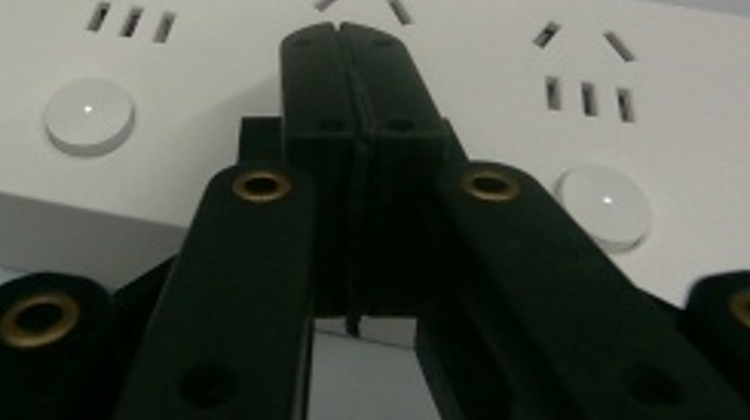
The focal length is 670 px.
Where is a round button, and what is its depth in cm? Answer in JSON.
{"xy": [90, 108], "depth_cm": 11.0}
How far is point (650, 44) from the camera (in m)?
0.129
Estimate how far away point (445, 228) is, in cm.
7.6
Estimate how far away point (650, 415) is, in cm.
4.9
